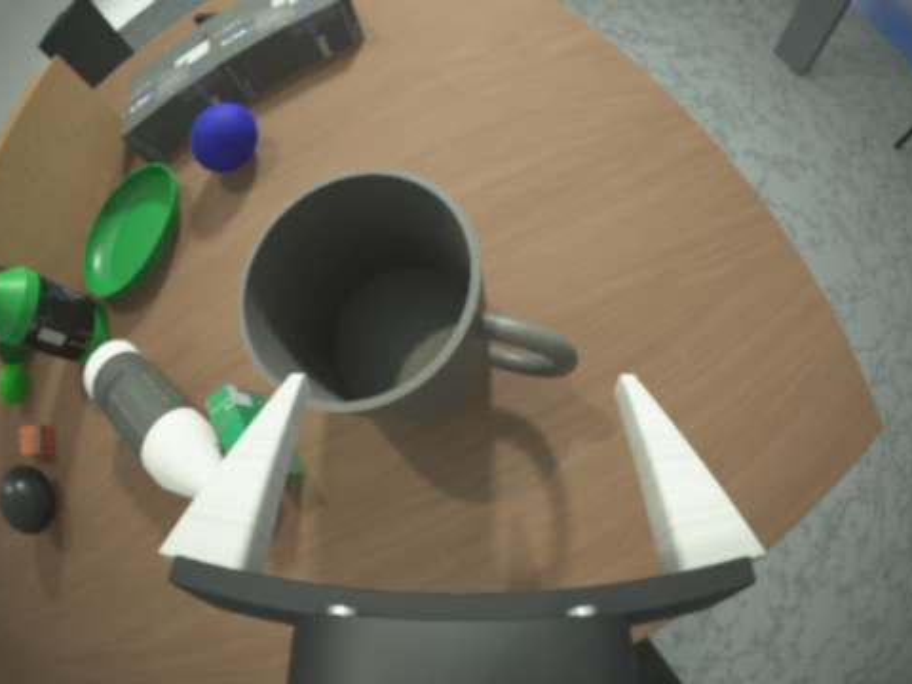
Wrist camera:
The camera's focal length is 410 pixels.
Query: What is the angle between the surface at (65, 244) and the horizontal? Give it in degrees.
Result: 90°.
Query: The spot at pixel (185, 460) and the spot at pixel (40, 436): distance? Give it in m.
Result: 0.248 metres.
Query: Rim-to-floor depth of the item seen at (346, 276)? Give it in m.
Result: 0.091 metres.
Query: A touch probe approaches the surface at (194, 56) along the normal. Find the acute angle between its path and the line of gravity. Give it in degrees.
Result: 0°.
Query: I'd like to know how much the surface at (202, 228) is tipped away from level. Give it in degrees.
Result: 0°.
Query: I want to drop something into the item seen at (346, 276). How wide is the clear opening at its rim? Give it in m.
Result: 0.087 metres.
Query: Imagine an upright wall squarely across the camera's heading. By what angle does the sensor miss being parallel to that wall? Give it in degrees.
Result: 75°.
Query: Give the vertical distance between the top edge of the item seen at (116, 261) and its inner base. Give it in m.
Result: 0.023 metres.
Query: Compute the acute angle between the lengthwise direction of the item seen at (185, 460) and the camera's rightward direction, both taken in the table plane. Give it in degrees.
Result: 30°.
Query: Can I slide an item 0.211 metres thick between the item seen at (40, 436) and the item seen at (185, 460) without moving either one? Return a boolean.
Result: False
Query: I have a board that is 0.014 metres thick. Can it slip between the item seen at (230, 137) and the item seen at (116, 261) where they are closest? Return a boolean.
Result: True
